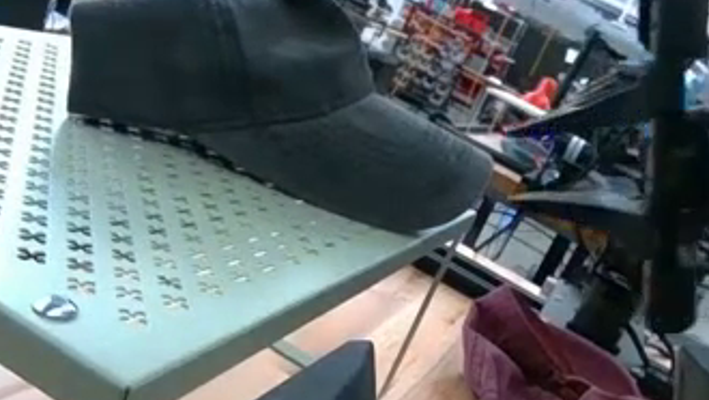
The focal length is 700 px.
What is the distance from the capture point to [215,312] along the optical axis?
0.183 metres

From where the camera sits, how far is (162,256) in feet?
0.655

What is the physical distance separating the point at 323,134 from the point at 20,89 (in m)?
0.115

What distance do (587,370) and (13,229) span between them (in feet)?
1.816

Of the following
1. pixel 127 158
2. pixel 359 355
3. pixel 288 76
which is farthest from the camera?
pixel 288 76

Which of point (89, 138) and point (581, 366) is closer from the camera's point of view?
point (89, 138)

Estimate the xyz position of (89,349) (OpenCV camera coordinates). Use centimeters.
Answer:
(-5.4, 3.1, 15.2)

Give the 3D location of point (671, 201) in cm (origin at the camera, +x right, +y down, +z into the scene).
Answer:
(16.6, 0.0, 34.7)

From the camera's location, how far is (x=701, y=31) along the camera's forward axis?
0.332 metres

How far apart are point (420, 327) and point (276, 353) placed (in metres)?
0.163

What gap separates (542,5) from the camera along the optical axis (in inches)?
155.55

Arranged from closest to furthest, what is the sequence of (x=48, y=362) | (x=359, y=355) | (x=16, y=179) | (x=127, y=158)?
(x=359, y=355), (x=48, y=362), (x=16, y=179), (x=127, y=158)

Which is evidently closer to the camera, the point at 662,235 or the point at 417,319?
the point at 662,235

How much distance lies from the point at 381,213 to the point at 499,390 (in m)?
0.273

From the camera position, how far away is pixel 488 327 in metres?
0.608

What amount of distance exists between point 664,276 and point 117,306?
291 mm

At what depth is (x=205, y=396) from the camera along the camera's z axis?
39.2cm

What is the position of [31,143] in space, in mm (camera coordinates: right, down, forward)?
(-98, -17, 232)

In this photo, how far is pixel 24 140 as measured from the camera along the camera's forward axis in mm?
232

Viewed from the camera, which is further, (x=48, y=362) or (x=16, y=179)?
(x=16, y=179)

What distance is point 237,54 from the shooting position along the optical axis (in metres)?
0.312

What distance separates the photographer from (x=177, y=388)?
0.163 meters
